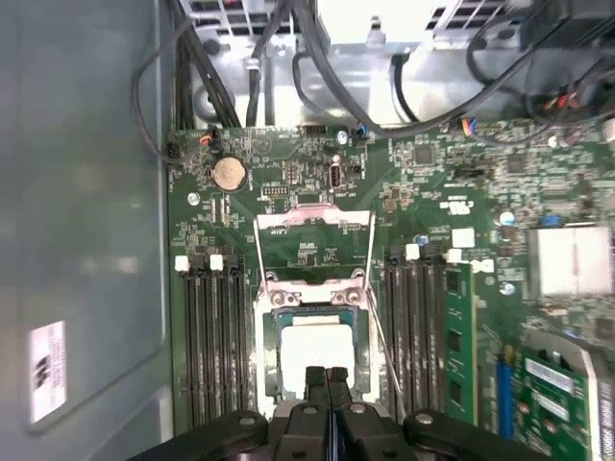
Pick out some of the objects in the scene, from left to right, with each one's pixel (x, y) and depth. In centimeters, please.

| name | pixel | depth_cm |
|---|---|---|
| black cable | [186, 24] | 22.8 |
| black ram slot | [192, 376] | 23.5 |
| black ram slot | [209, 304] | 23.4 |
| black cable | [217, 92] | 25.1 |
| black ram slot | [219, 303] | 23.5 |
| black ram slot | [238, 325] | 23.6 |
| metal cpu socket bracket | [273, 294] | 23.2 |
| black cable | [275, 21] | 22.8 |
| black cable | [319, 58] | 17.6 |
| black ram slot | [393, 271] | 23.5 |
| black cable | [398, 60] | 24.8 |
| black ram slot | [409, 282] | 23.5 |
| black ram slot | [416, 296] | 23.5 |
| green expansion card | [419, 267] | 23.4 |
| black ram slot | [434, 308] | 23.4 |
| black cable | [478, 74] | 23.0 |
| black cable | [539, 132] | 23.5 |

